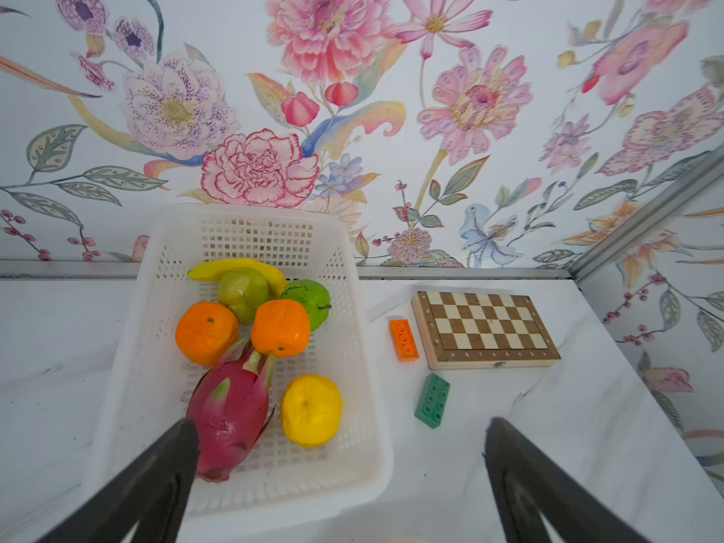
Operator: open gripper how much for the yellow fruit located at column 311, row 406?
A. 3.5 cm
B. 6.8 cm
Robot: B
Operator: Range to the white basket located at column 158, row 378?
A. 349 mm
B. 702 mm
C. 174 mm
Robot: A
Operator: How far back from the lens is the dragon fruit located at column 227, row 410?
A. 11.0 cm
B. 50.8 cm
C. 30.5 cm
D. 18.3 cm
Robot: C
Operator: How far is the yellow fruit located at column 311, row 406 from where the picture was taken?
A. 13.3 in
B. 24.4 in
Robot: A
